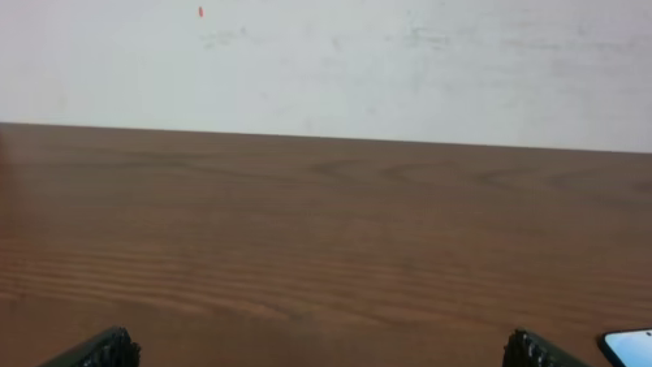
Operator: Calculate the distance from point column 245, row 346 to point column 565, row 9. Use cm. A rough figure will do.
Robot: 53 cm
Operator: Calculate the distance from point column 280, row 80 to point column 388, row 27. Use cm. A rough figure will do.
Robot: 16 cm
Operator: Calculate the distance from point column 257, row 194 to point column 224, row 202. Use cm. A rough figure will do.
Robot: 4 cm
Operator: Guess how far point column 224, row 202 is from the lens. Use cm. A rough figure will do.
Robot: 46 cm
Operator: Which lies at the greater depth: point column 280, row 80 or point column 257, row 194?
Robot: point column 280, row 80
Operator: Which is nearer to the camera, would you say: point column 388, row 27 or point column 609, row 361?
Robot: point column 609, row 361
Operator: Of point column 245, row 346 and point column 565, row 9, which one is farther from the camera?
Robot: point column 565, row 9
